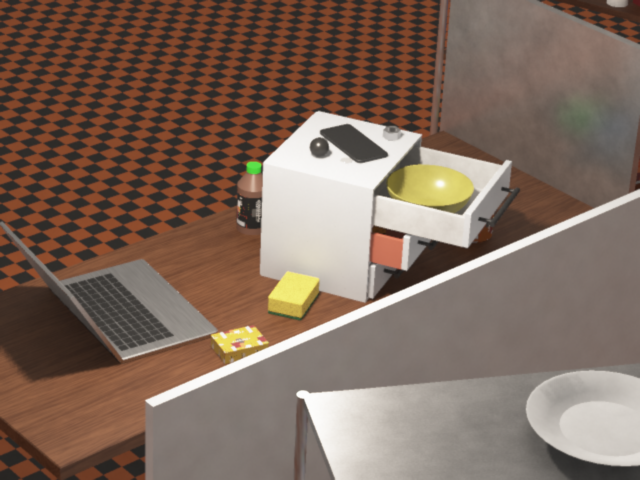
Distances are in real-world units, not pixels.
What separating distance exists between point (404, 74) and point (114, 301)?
2671mm

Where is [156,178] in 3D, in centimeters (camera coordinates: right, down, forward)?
(-47.7, -18.0, 535.1)

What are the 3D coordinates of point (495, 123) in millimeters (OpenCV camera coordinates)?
(401, -266, 4185)

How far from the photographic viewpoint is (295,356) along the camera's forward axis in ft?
9.762

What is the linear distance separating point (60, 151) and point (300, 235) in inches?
78.92

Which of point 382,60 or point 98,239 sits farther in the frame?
point 382,60

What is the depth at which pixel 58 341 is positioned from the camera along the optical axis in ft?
11.366

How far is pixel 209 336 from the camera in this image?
137.57 inches

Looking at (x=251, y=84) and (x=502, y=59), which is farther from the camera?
(x=251, y=84)

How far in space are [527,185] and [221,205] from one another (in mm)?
1347

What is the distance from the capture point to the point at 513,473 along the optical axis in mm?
2477

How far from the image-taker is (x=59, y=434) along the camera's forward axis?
3.206 meters

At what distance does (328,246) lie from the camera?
3.611m

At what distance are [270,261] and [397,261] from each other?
274mm

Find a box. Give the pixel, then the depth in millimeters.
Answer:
(238,344), 3434 millimeters

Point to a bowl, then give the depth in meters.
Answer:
(430, 187), 3.665 meters

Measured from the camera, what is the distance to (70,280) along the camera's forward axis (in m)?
3.637

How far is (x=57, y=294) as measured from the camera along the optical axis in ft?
11.621

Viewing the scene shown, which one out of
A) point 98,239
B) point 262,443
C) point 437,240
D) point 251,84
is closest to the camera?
point 262,443
